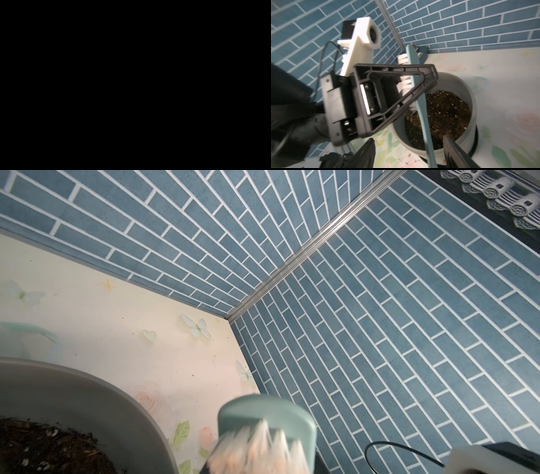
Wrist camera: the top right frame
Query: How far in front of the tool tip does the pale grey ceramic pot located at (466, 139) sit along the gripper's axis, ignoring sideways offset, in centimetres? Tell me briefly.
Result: 4.8 cm from the fingertips.
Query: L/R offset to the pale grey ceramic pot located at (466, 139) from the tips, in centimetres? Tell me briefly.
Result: From here, 10.4 cm to the right.
